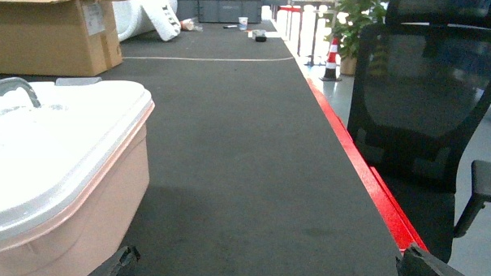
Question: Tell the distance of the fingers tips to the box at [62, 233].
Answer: 21.0 cm

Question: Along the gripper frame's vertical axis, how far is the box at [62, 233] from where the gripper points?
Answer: 9.0 cm down

